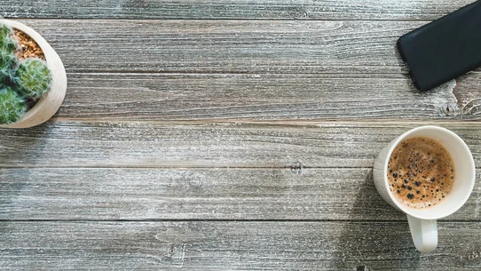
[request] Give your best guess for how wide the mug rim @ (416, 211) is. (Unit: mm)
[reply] 88 mm
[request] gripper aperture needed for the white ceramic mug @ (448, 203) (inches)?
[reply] 3.8 in
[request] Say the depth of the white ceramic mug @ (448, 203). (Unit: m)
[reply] 0.732 m
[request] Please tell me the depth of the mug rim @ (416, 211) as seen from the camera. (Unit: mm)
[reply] 734 mm
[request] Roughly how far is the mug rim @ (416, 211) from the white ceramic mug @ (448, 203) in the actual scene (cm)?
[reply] 3.2 cm
